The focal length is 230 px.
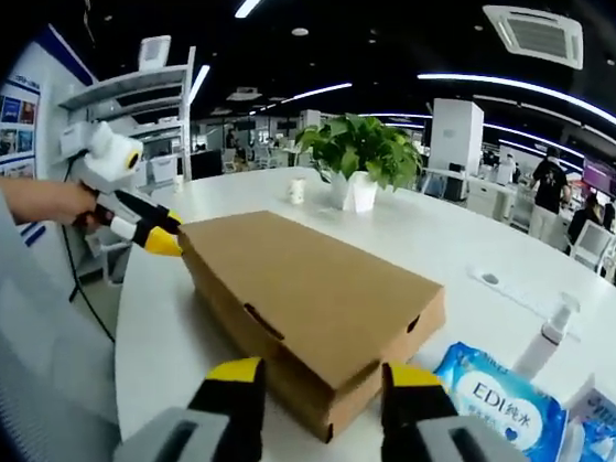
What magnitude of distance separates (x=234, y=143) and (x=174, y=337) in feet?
21.53

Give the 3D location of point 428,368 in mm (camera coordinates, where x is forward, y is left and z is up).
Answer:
(191, -127, -145)

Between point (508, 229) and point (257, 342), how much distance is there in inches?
38.09

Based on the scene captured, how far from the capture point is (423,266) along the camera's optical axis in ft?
1.31

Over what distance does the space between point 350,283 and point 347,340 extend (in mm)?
54

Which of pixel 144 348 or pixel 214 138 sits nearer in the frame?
pixel 144 348

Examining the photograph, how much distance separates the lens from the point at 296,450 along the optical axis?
0.12 m

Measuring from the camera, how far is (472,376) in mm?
141

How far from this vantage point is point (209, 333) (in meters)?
0.24

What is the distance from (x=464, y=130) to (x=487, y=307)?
18.209ft

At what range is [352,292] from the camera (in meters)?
0.15

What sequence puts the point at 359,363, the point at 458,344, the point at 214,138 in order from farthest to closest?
the point at 214,138 → the point at 458,344 → the point at 359,363

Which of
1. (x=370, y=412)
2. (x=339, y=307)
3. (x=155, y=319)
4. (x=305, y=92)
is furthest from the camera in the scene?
(x=305, y=92)

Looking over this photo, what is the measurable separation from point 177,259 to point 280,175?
1.05 meters

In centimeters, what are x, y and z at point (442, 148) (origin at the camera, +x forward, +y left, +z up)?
(458.3, -311.2, 204.1)

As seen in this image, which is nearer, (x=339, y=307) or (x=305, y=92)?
(x=339, y=307)

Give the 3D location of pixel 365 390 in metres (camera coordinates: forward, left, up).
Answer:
(0.101, -0.030, -0.086)

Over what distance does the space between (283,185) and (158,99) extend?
2.73 m

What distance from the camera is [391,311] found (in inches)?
5.06

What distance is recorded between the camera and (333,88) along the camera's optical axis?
4853 mm

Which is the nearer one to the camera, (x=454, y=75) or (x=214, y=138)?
(x=454, y=75)

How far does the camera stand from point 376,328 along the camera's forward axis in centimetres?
11.5

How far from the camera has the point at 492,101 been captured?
11.312 ft
